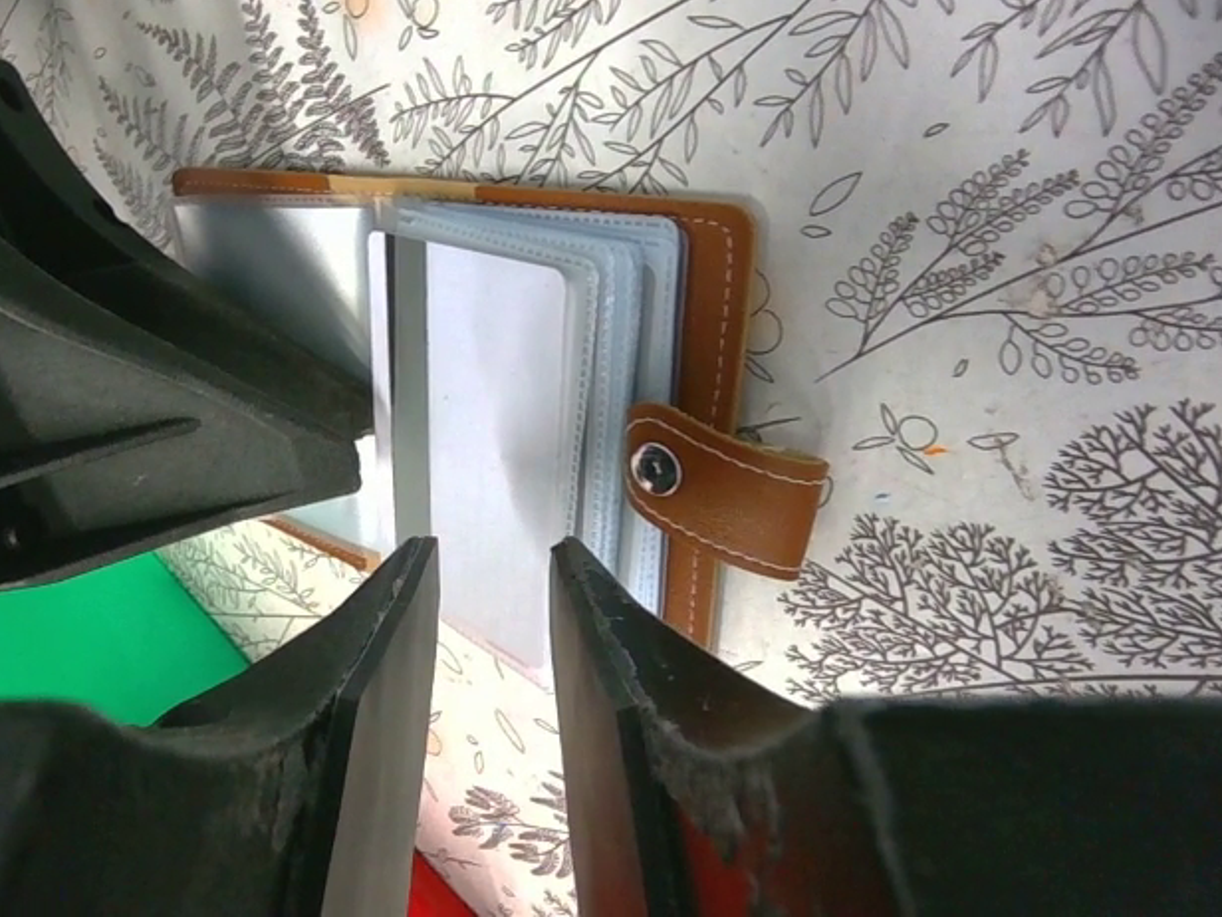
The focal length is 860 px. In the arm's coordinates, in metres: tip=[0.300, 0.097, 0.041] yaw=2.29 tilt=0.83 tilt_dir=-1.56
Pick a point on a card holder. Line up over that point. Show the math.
Card holder: pixel (731, 515)
Where the gripper would land: (562, 514)
Offset right in the picture ≈ 0.034 m
Offset up in the picture ≈ 0.010 m
Picture right, in the arm's axes = (cos(yaw), sin(yaw)) = (cos(2.29), sin(2.29)) = (-0.659, 0.752)
Picture up, in the arm's axes = (-sin(yaw), cos(yaw)) = (-0.752, -0.659)
Move = offset right × picture right + offset up × picture up = 0.034 × (-0.659, 0.752) + 0.010 × (-0.752, -0.659) = (-0.030, 0.019) m
New position = tip + move = (0.300, 0.097) + (-0.030, 0.019) = (0.270, 0.116) m
Distance to move = √((-0.030)² + 0.019²) = 0.036 m
Lined up before moving (within 0.02 m)? 0.036 ≥ 0.02, so no
